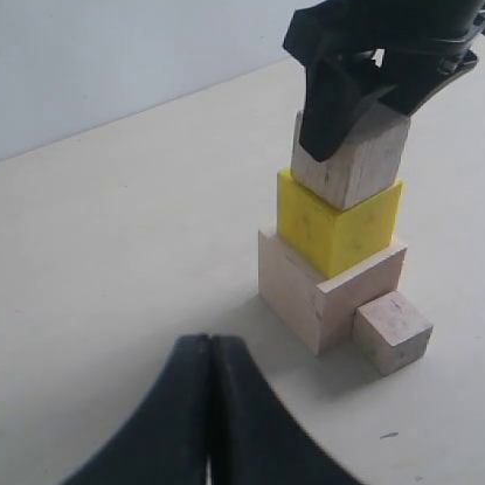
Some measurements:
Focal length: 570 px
> how wide would u say the tiny wood cube at column 392, row 332 is
[A] 50 mm
[B] 30 mm
A
> Let me know the depth of the large pale wood cube at column 317, row 304.
[A] 209 mm
[B] 412 mm
B
> How far is the tiny wood cube at column 392, row 332 from the yellow cube at column 334, row 238?
[A] 63 mm
[B] 97 mm
B
